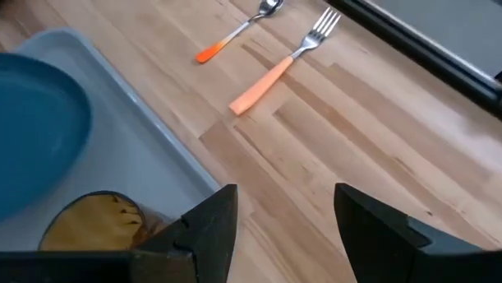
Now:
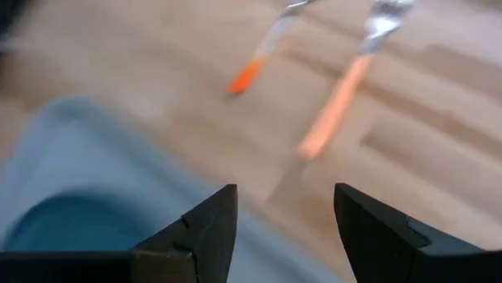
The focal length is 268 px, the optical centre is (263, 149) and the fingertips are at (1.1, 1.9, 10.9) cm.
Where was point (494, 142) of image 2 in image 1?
[355, 132]
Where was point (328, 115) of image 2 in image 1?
[256, 89]
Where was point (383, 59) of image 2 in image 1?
[302, 64]
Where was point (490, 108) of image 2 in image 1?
[359, 110]
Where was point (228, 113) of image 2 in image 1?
[191, 73]
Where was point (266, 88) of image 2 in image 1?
[222, 63]
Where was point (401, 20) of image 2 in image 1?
[319, 44]
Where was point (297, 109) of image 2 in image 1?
[238, 81]
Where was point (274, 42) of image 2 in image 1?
[237, 35]
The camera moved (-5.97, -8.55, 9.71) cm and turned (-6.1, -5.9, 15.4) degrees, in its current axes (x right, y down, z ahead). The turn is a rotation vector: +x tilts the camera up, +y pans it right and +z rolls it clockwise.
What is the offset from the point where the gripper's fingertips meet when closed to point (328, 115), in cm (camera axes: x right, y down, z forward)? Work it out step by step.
Same point in image 1: (256, 89)
Lens distortion: small
With the camera's turn undone = (256, 89) rotated by (6.1, 5.9, -15.4) degrees = (263, 59)
Shift in x = 263 - 328 = -65 px
Pixels from centre = 263 - 263 = 0 px
Depth = (focal length · move right - pixels from centre · move ahead) / shift = (268 · (-5.97) - 0 · 9.71) / (-65) = (-1599.96 - 0) / (-65) = -1599.96 / (-65) = 24.6 cm
Right of the camera = (x - centre x) · depth / focal length = (328 - 263) · 24.6 / 268 = 6.0 cm
Down from the camera = (y - centre y) · depth / focal length = (115 - 149) · 24.6 / 268 = -3.1 cm
Offset = (right, down, depth) - fingertips = (6.0, -3.1, 24.6) - (1.1, 1.9, 10.9) = (4.9, -5.0, 13.7) cm
Between the fingers? no
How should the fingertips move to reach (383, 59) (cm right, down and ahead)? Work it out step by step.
Same point in image 1: (302, 64)
Lens distortion: small
With the camera's turn undone = (302, 64) rotated by (6.1, 5.9, -15.4) degrees = (303, 18)
Shift in x = 303 - 383 = -80 px
Pixels from centre = 303 - 263 = 40 px
Depth = (focal length · move right - pixels from centre · move ahead) / shift = (268 · (-5.97) - 40 · 9.71) / (-80) = (-1599.96 - 388.4) / (-80) = -1988.36 / (-80) = 24.9 cm
Right of the camera = (x - centre x) · depth / focal length = (383 - 263) · 24.9 / 268 = 11.1 cm
Down from the camera = (y - centre y) · depth / focal length = (59 - 149) · 24.9 / 268 = -8.4 cm
Offset = (right, down, depth) - fingertips = (11.1, -8.4, 24.9) - (1.1, 1.9, 10.9) = (10.0, -10.3, 14.0) cm
Between the fingers? no
